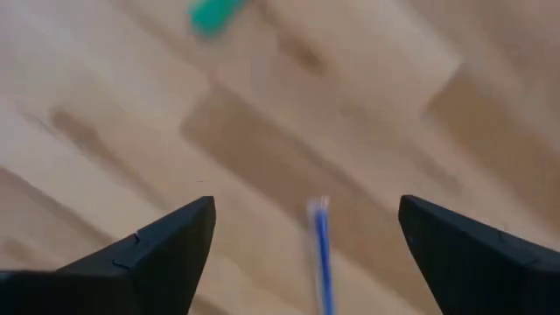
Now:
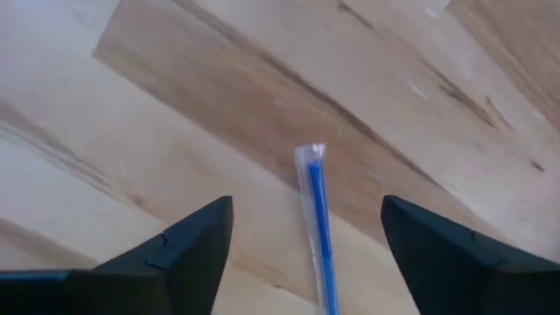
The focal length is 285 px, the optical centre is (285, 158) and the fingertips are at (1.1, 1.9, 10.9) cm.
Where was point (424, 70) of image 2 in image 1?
[416, 152]
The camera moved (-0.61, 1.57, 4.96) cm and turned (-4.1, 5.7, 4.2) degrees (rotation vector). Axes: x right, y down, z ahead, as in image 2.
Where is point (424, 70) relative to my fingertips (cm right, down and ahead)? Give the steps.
In image 1: (416, 152)
Lens distortion: small
Without the rotation = (416, 152) rotated by (4.1, -5.7, -4.2) degrees = (382, 124)
Parallax in y = 124 - 70 = 54 px
Pixels from centre = 124 - 158 = -34 px
Depth = (focal length · move down - pixels from centre · move ahead) / parallax = (285 · 1.57 - (-34) · 4.96) / 54 = (447.45 - (-168.64)) / 54 = 616.09 / 54 = 11.4 cm
Right of the camera = (x - centre x) · depth / focal length = (424 - 285) · 11.4 / 285 = 5.6 cm
Down from the camera = (y - centre y) · depth / focal length = (70 - 158) · 11.4 / 285 = -3.5 cm
From the fingertips = (right, down, depth) - fingertips = (5.6, -3.5, 11.4) - (1.1, 1.9, 10.9) = (4.5, -5.4, 0.5) cm
Would the fingertips close on that exact spot? no
